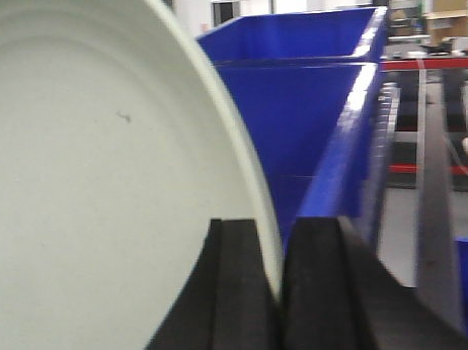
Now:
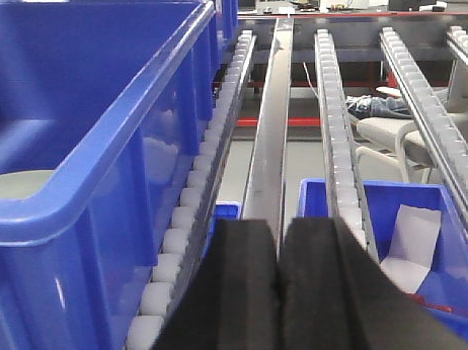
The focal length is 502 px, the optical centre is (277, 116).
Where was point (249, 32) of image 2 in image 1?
[393, 85]
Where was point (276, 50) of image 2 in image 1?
[426, 104]
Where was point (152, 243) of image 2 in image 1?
hidden
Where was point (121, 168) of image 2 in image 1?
hidden
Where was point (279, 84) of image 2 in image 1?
[434, 142]
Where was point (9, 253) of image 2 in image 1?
hidden
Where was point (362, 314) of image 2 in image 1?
on the gripper
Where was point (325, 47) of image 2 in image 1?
out of view
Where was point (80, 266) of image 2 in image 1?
hidden
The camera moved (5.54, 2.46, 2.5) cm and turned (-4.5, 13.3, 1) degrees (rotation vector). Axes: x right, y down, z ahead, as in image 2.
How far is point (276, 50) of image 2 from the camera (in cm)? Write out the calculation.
Match in image 1: (426, 104)
Lens distortion: small
With the camera's turn undone = (426, 104) rotated by (4.5, -13.3, -1) degrees = (305, 64)
Parallax in x = 305 − 276 = 29 px
Pixels from centre = 305 − 277 = 28 px
Depth = (focal length × move right − pixels from centre × move ahead) ÷ parallax = (502 × 5.54 − 28 × 2.5) ÷ 29 = (2781.08 − 70) ÷ 29 = 2711.08 ÷ 29 = 93.5 cm
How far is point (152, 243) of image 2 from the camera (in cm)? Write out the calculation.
Match in image 1: hidden, so can't triangulate
Depth by eye ≈ 41.4 cm
